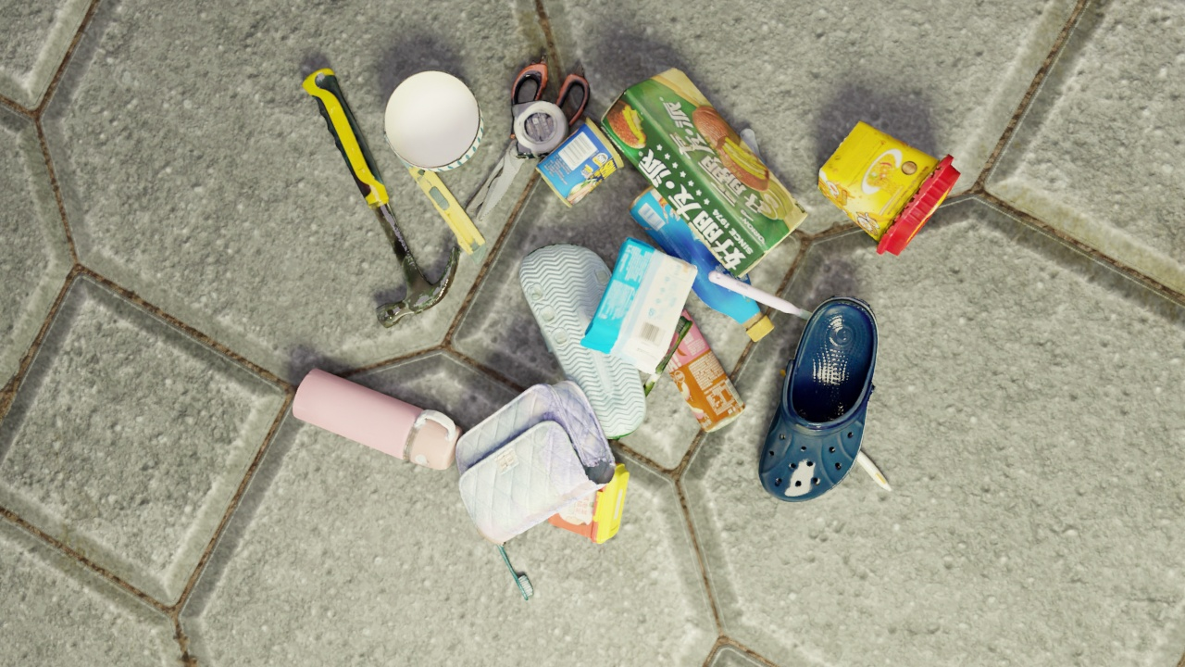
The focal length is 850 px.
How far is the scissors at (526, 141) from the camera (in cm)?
104.1
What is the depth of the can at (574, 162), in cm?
99.2
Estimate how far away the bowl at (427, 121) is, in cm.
102.3
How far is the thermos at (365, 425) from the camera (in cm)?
102.4
